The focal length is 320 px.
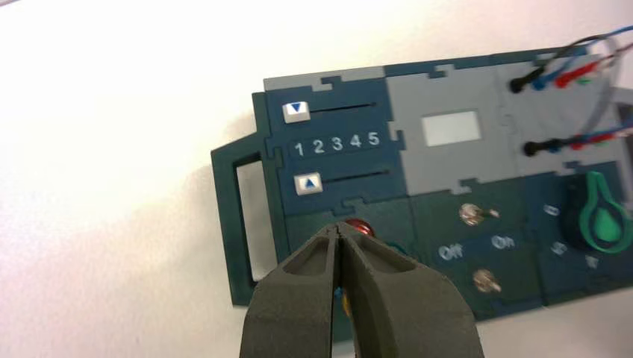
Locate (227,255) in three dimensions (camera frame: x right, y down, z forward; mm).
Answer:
(-65, 54, 237)

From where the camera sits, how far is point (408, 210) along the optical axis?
25.6 cm

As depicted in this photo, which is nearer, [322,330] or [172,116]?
[322,330]

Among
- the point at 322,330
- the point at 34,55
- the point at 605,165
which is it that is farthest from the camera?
the point at 34,55

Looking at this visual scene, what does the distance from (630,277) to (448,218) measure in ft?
0.553

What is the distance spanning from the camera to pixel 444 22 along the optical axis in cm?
37.4

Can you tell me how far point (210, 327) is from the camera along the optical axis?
311 mm

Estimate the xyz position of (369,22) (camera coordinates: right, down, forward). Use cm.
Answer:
(6.1, -18.0, 36.4)

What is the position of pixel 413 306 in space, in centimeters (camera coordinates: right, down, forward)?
(2.2, 2.8, 7.2)

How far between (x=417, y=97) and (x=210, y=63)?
214 mm

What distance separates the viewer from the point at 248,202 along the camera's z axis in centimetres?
32.6

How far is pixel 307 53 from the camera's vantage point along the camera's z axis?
0.351 metres

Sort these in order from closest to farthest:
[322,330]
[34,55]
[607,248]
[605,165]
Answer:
1. [322,330]
2. [607,248]
3. [605,165]
4. [34,55]

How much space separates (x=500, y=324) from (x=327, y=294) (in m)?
0.357

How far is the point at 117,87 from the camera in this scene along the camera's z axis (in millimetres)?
324

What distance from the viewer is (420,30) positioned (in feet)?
1.213

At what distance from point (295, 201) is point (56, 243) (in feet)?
0.790

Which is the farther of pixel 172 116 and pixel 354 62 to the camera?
pixel 354 62

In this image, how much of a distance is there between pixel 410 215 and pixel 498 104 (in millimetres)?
124

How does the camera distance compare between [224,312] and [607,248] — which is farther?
[224,312]

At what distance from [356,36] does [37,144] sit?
0.343m

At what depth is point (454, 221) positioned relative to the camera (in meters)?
0.259

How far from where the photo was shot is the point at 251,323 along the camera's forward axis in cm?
7.0
